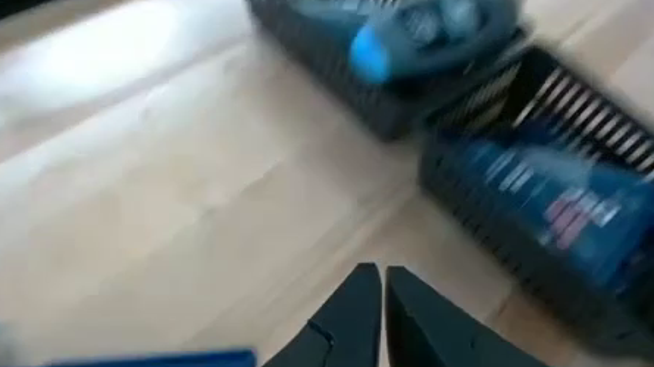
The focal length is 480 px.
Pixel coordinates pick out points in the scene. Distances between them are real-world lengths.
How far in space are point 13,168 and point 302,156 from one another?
15.2 centimetres

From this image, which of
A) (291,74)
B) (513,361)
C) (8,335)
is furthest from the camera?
(291,74)

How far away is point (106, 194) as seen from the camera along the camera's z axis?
25.0 centimetres

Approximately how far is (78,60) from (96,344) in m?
0.176

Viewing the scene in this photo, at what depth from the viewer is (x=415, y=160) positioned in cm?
28.8

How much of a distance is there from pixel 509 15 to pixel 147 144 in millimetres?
212

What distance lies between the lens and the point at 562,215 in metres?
0.221

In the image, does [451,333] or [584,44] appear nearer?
[451,333]

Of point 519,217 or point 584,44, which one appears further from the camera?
point 584,44

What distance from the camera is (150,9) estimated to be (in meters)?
0.327

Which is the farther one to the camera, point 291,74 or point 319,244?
point 291,74

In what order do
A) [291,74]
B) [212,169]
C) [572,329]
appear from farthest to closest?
1. [291,74]
2. [212,169]
3. [572,329]

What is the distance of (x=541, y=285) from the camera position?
228mm

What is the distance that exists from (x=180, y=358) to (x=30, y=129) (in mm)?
157

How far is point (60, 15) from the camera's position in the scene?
0.314 m

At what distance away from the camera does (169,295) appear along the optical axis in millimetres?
226

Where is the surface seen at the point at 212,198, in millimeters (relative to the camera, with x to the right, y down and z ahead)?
(-61, 9, 258)

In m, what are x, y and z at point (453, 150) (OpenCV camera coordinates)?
(0.066, -0.017, 0.250)

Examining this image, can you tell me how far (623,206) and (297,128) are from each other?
17.9cm

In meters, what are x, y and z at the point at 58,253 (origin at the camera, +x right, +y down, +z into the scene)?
(-0.130, 0.034, 0.230)

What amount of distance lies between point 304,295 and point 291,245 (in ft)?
0.092

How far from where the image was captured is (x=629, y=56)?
0.375 metres

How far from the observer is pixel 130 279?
8.96 inches
